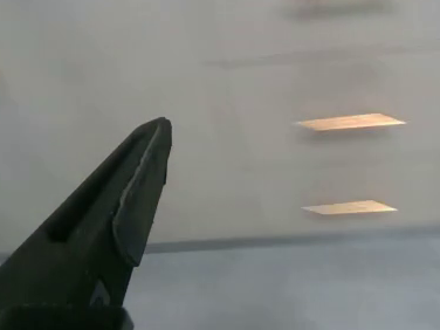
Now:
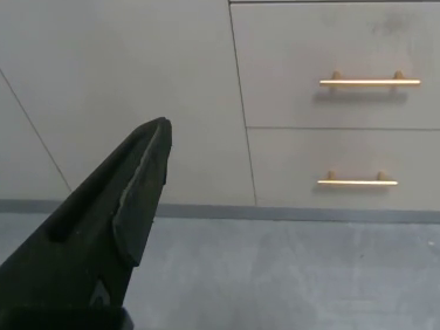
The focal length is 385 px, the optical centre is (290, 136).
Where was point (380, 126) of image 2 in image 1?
[367, 157]
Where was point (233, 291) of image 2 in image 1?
[247, 320]
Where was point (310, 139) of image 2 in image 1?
[304, 173]
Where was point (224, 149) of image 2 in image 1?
[225, 188]
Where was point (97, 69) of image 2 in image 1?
[104, 132]
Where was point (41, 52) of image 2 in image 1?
[51, 123]
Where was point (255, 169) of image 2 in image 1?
[256, 203]
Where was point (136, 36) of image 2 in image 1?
[136, 102]
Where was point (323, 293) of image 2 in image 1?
[329, 313]
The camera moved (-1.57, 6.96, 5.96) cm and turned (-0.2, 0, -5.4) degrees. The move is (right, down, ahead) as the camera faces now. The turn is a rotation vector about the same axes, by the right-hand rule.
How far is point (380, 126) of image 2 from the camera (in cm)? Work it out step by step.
Same point in image 1: (367, 157)
Lens distortion: small
Corrected for the turn = (367, 157) rotated by (0.2, 0, 5.4) degrees = (365, 163)
Parallax in y = 163 - 126 = 37 px
Pixels from centre = 163 - 136 = 27 px
Depth = (focal length * move down - pixels from centre * move ahead) / parallax = (385 * 6.96 - 27 * 5.96) / 37 = (2679.6 - 160.92) / 37 = 2518.68 / 37 = 68.1 cm
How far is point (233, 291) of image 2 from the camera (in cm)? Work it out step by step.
Same point in image 1: (247, 320)
Lens distortion: small
Corrected for the turn = (247, 320) rotated by (0.2, 0, 5.4) degrees = (230, 314)
Parallax in y = 314 - 291 = 23 px
Pixels from centre = 314 - 136 = 178 px
Depth = (focal length * move down - pixels from centre * move ahead) / parallax = (385 * 6.96 - 178 * 5.96) / 23 = (2679.6 - 1060.88) / 23 = 1618.72 / 23 = 70.4 cm
